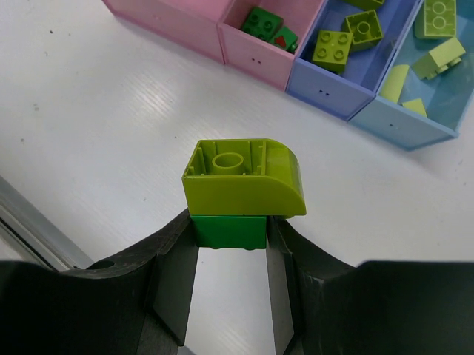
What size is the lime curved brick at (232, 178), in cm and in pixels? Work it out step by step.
Physical size ≈ 4.8 cm
Edge pixels: (182, 178), (300, 178)
Apparent size = 300 - 182 = 118 px
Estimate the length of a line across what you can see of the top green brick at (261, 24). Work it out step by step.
Physical size ≈ 3.3 cm
Edge pixels: (247, 17), (276, 31)
Apparent size = √((276 - 247)² + (31 - 17)²) = 32 px
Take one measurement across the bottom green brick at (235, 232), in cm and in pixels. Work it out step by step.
Physical size ≈ 3.0 cm
Edge pixels: (197, 232), (265, 233)
Apparent size = √((265 - 197)² + (233 - 232)²) = 68 px
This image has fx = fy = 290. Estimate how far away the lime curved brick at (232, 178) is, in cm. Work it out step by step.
Distance = focal length × physical size / apparent size = 290 × 4.8 / 118 = 11.8 cm
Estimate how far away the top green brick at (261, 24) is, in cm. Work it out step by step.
Distance = focal length × physical size / apparent size = 290 × 3.3 / 32 = 29.9 cm
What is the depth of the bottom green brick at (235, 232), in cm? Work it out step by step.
Distance = focal length × physical size / apparent size = 290 × 3.0 / 68 = 12.8 cm
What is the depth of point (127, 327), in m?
0.06
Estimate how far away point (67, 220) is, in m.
0.31
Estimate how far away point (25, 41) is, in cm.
33.5
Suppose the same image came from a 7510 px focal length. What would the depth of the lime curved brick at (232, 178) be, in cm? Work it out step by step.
Distance = focal length × physical size / apparent size = 7510 × 4.8 / 118 = 305.5 cm
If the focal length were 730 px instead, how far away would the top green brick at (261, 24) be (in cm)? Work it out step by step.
Distance = focal length × physical size / apparent size = 730 × 3.3 / 32 = 75.3 cm
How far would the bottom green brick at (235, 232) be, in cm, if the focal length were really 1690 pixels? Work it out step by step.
Distance = focal length × physical size / apparent size = 1690 × 3.0 / 68 = 74.6 cm
